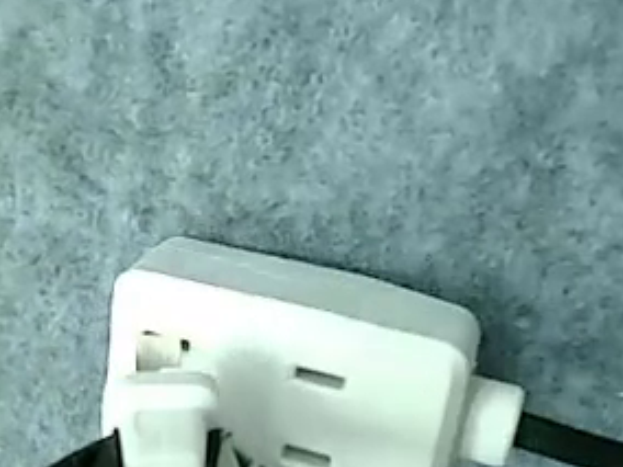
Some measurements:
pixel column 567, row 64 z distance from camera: 0.152 m
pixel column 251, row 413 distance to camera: 0.144 m
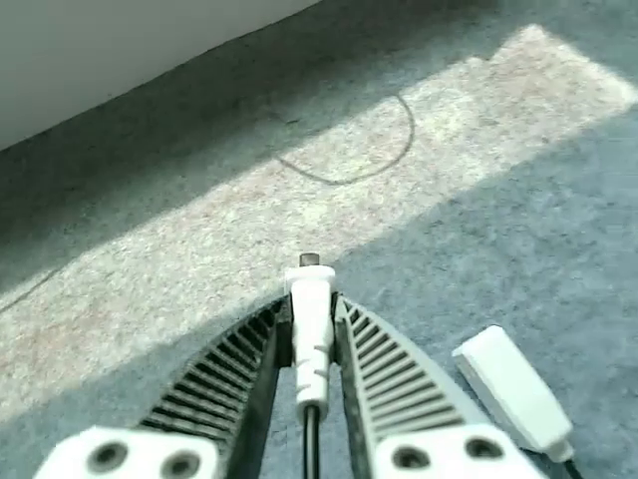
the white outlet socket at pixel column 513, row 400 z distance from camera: 0.203 m
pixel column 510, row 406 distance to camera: 0.202 m
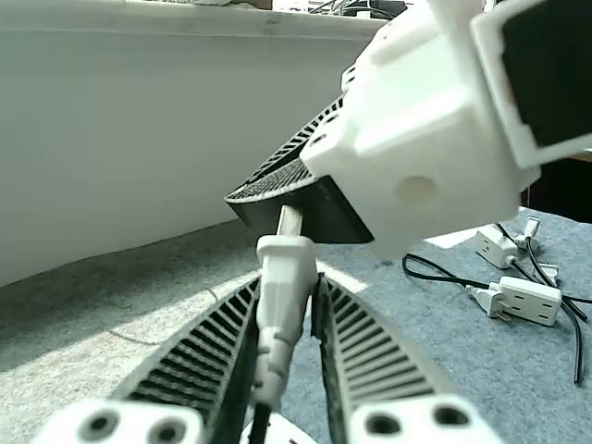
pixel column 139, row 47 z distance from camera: 0.442 m
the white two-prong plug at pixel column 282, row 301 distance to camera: 0.108 m
